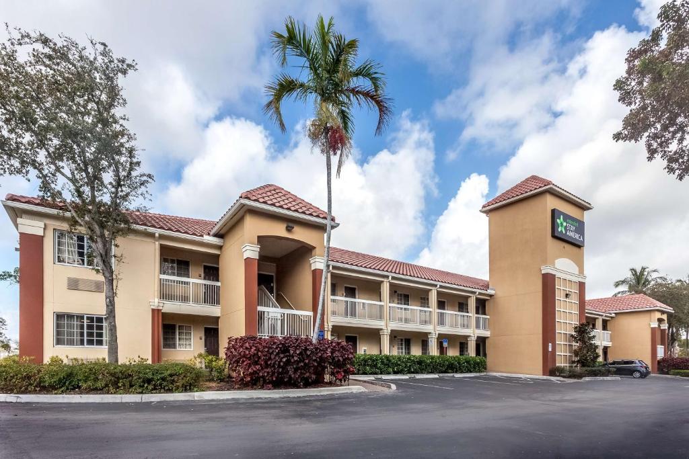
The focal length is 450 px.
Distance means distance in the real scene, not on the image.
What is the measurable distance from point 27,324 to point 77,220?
3952 millimetres

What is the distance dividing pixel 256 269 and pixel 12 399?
7.85m

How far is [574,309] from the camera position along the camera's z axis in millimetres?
27984

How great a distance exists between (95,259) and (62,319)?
2.35m

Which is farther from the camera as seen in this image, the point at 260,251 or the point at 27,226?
the point at 260,251

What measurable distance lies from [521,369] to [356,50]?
21.2m

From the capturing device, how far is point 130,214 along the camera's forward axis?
17672mm

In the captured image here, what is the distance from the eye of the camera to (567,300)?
90.1 ft

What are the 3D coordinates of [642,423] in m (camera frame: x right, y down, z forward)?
(6.76, 4.39, 10.19)

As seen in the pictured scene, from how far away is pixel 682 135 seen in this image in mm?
8055

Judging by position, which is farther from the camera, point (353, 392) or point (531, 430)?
point (353, 392)

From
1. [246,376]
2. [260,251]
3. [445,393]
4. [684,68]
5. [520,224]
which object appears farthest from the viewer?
[520,224]

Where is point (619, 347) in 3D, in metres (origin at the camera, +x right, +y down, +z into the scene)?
(23.12, 9.90, 37.84)

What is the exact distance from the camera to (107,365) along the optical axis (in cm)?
1220

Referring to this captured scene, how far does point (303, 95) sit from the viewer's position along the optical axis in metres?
15.3

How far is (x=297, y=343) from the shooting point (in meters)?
14.0

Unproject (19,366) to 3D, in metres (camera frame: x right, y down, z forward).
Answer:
(-8.60, 3.63, 11.90)

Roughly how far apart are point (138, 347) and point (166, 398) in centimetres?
645

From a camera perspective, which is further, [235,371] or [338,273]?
[338,273]

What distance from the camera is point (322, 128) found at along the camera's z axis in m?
15.2

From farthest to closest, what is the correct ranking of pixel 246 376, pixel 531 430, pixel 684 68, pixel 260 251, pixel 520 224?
pixel 520 224 > pixel 260 251 > pixel 246 376 > pixel 531 430 > pixel 684 68

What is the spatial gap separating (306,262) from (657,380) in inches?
918

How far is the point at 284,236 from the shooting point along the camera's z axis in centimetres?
1752
